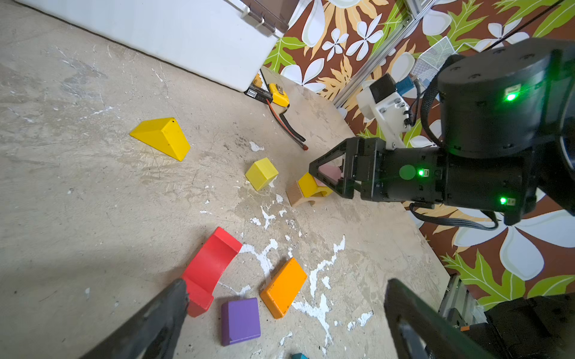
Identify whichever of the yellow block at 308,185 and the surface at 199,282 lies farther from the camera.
The yellow block at 308,185

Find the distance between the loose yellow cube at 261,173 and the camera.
About 28.0 centimetres

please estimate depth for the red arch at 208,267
About 18.6 centimetres

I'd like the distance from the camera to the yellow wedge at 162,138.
About 22.2 centimetres

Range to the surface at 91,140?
About 19.5 centimetres

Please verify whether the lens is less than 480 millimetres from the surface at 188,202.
Yes

